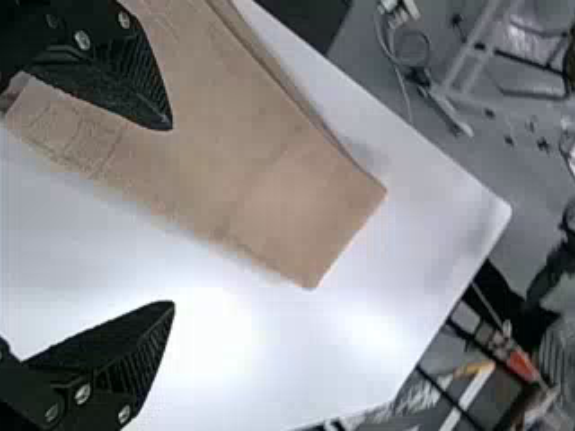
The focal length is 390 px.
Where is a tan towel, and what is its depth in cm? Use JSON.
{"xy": [250, 176], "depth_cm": 40.5}
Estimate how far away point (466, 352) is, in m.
4.156
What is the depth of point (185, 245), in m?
0.415
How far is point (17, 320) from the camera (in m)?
0.344
